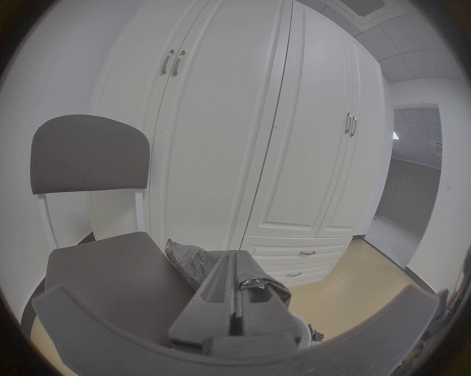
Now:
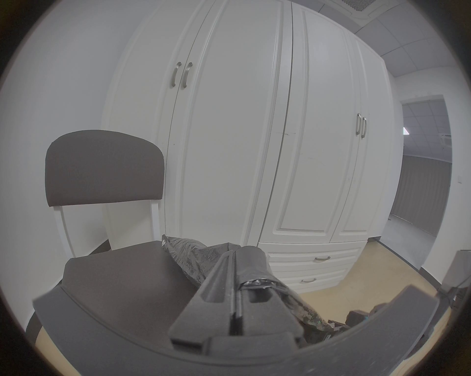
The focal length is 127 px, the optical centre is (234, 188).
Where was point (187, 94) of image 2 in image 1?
[178, 81]
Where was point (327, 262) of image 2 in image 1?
[312, 256]
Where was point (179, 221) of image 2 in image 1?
[164, 212]
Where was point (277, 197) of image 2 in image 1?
[263, 190]
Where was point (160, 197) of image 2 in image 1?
[144, 186]
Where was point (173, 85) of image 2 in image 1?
[163, 72]
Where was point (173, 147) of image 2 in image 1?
[159, 135]
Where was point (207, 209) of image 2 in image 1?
[192, 200]
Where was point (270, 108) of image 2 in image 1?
[260, 100]
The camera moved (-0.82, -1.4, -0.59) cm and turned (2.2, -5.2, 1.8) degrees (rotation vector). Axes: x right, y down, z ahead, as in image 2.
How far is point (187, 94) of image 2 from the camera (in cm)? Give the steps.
Match in image 1: (178, 81)
Lens distortion: too large to triangulate
Depth ≈ 36.8 cm
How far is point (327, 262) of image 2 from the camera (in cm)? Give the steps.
Match in image 1: (312, 256)
Lens distortion: too large to triangulate
Depth ≈ 57.2 cm
